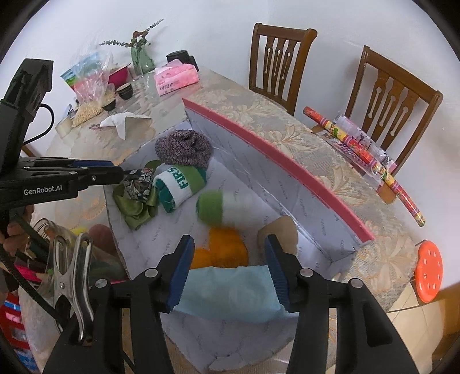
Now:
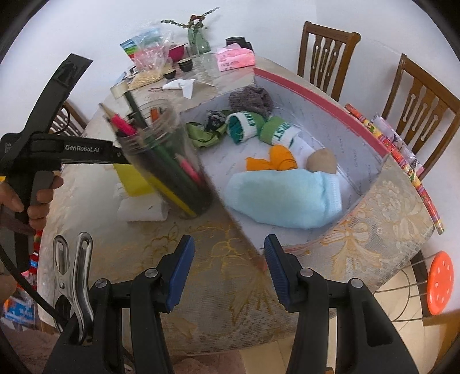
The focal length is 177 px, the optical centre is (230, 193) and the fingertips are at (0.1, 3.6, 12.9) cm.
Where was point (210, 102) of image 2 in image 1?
[135, 155]
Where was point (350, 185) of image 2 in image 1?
[317, 248]
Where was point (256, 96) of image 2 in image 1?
[184, 145]
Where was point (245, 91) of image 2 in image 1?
[169, 142]
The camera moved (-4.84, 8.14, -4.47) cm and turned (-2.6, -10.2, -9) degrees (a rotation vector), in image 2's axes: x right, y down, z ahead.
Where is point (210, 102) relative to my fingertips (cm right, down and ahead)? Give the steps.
In image 1: (135, 155)
Lens distortion: too large to triangulate
Depth ≈ 29.1 cm
Right of the camera ≈ -3.7 cm
Down from the camera ≈ -16.6 cm
From the fingertips = (right, down, depth) − fingertips = (-3.7, -16.6, 29.1) − (0.1, 3.6, 12.9) = (-3.8, -20.2, 16.2) cm
Is that point where the fingertips would close? no
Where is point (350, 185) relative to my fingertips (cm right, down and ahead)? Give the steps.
In image 1: (317, 248)
Lens distortion: too large to triangulate
Depth ≈ 20.0 cm
Right of the camera ≈ 16.3 cm
Down from the camera ≈ -1.1 cm
From the fingertips = (right, down, depth) − fingertips = (16.3, -1.1, 20.0) − (0.1, 3.6, 12.9) = (16.2, -4.7, 7.1) cm
Is that point where the fingertips would close? no
